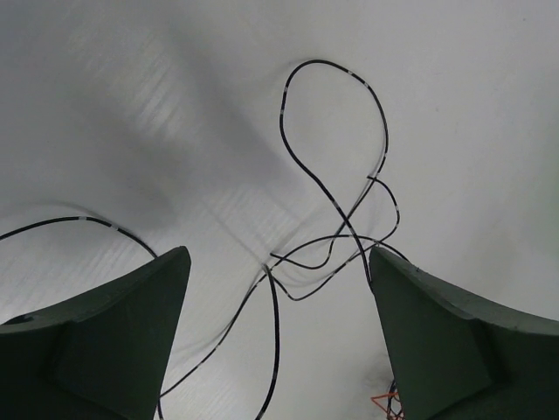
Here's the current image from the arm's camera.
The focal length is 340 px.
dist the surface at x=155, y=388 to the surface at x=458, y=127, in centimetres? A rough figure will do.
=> 24 centimetres
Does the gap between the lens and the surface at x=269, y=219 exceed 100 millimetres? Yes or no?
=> Yes
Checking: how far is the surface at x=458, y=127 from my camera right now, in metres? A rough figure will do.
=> 0.23 metres
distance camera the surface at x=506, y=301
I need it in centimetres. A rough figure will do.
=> 42 centimetres
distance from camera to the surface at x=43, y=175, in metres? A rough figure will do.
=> 0.13 metres
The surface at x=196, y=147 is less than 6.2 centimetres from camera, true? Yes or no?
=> No
